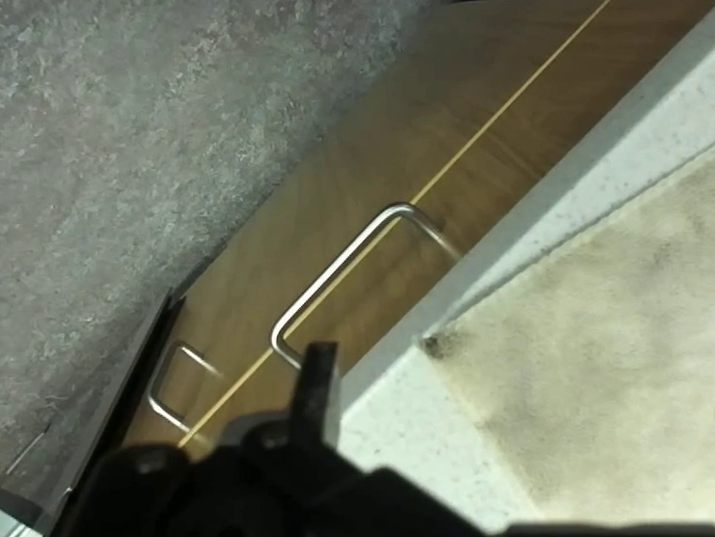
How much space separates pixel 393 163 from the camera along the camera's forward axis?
0.56 metres

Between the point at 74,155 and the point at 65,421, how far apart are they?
49.7cm

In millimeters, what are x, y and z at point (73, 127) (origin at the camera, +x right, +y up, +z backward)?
(-445, 221, -1138)

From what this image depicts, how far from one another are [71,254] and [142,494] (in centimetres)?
119.5

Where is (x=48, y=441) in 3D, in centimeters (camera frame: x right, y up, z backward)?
(-56.6, -31.9, -132.6)

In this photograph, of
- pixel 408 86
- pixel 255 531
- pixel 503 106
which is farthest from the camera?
pixel 408 86

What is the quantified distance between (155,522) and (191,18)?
1096 mm

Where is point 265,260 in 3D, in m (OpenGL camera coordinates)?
(-0.093, 0.008, -0.730)

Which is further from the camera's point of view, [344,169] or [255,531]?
[344,169]

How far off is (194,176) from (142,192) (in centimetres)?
9.0

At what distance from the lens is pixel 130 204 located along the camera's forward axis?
3.878 feet

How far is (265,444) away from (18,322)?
1271 millimetres

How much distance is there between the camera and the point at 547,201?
25.9cm

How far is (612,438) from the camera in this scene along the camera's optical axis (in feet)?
0.91

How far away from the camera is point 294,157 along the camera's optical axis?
1.17 m

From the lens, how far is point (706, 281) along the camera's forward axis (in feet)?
0.84

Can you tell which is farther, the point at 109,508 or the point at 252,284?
the point at 252,284

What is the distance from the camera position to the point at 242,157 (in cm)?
116.1

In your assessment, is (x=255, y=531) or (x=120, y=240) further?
(x=120, y=240)

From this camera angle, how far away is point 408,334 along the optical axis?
0.901ft

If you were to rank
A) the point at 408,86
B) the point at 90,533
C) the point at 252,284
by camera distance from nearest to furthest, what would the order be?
the point at 90,533 → the point at 252,284 → the point at 408,86

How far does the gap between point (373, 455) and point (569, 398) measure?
79mm

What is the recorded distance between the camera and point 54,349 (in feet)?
4.16
